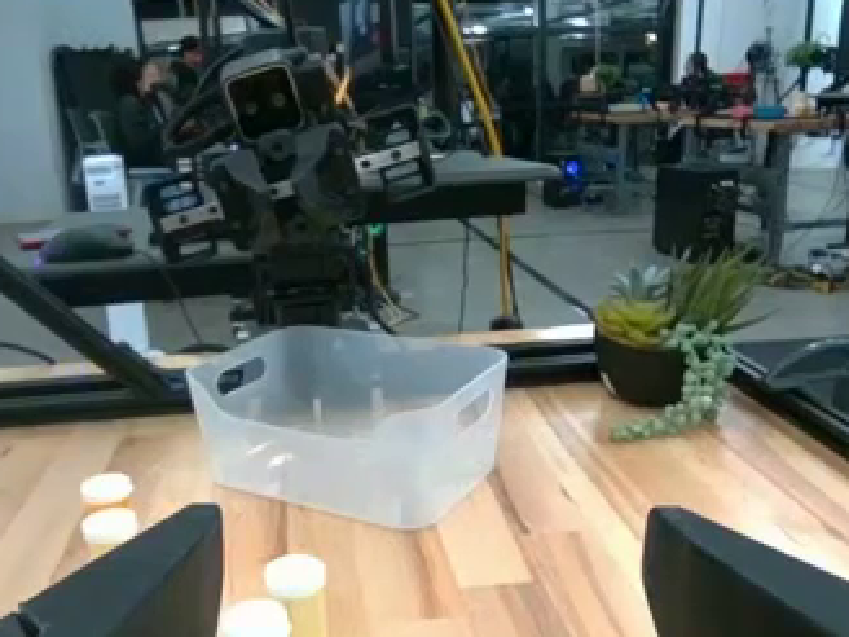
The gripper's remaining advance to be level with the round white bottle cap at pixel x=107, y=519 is 11.1 in.
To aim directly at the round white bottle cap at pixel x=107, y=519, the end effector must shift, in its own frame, down.
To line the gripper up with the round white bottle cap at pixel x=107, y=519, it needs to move 5.6 in to the left.
